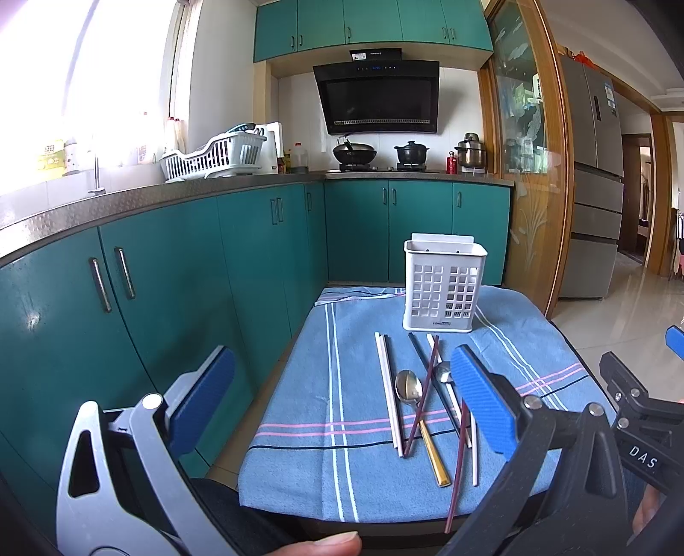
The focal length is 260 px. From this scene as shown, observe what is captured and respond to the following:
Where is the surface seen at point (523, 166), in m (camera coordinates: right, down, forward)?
(1.161, -0.672, 1.292)

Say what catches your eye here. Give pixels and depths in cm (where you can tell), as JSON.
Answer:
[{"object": "silver spoon", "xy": [445, 373]}, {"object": "blue striped cloth", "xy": [325, 406], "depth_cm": 31.9}, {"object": "white slotted utensil holder", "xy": [443, 287], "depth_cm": 43.8}, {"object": "gold-handled spoon", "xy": [421, 421], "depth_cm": 28.0}]

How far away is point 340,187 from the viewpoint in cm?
166.4

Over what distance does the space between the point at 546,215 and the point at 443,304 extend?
1.152 metres

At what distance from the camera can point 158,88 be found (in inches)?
32.69

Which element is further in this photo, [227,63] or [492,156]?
[492,156]

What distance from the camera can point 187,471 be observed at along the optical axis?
1.460 feet

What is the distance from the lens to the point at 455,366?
0.107 m

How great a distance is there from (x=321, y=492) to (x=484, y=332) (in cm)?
40.1

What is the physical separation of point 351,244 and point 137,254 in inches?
57.94

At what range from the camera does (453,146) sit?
1871 millimetres

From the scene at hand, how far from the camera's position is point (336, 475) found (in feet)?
0.718

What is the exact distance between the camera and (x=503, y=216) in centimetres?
152.0

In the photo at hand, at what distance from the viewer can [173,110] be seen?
99.7 centimetres

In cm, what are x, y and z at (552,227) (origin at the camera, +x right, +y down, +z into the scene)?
(106.8, -22.2, 100.2)

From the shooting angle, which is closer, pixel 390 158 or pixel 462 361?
pixel 462 361

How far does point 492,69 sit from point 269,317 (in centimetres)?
232.6

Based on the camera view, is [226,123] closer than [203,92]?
No
